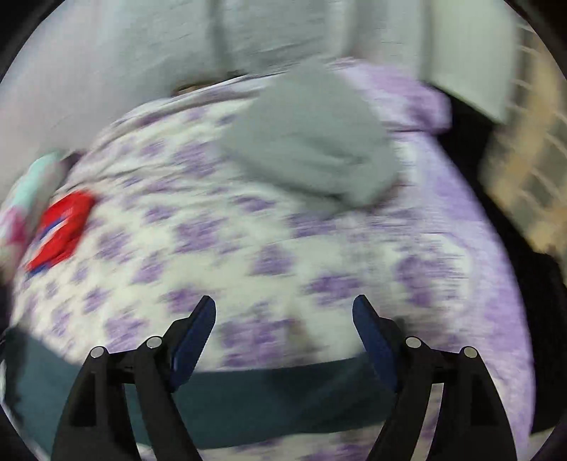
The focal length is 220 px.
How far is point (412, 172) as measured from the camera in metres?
0.28

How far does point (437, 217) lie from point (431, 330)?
15.9cm

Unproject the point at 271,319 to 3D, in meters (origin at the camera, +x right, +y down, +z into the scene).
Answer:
(-0.013, 0.076, 0.204)

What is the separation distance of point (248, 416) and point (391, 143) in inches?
13.39

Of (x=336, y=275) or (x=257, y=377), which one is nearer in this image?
(x=257, y=377)

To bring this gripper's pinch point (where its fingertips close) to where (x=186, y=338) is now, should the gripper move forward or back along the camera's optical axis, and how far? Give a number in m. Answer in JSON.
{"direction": "back", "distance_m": 0.054}

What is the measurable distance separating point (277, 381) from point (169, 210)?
270mm

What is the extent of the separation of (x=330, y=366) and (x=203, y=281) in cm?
16.2

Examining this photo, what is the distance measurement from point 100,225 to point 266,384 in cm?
37.3

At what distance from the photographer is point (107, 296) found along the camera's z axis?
0.703 feet

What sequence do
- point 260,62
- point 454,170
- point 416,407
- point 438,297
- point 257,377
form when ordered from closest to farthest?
point 416,407 → point 257,377 → point 438,297 → point 454,170 → point 260,62

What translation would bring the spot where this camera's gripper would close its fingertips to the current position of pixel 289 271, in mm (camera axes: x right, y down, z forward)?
(4, -5, 106)

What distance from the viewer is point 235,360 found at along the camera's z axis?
7.09 inches

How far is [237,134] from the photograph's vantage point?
286 mm

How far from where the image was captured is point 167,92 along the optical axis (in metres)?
0.33

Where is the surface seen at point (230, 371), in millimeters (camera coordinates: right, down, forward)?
(-51, 121, 173)

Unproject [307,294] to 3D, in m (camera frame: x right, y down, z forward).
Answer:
(0.024, 0.054, 0.217)

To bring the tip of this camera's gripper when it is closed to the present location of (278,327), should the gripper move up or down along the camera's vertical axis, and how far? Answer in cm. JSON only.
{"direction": "down", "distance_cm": 4.6}

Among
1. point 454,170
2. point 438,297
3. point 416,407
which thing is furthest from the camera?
point 454,170

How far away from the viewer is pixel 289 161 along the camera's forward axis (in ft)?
0.86

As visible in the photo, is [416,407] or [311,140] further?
[311,140]

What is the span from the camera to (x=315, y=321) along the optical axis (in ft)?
0.66

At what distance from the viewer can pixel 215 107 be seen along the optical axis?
1.064 feet

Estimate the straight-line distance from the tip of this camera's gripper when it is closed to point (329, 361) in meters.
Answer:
0.10

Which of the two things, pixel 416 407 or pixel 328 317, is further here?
pixel 328 317

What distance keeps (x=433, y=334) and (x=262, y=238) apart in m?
0.23

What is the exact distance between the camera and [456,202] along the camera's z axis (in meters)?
0.23
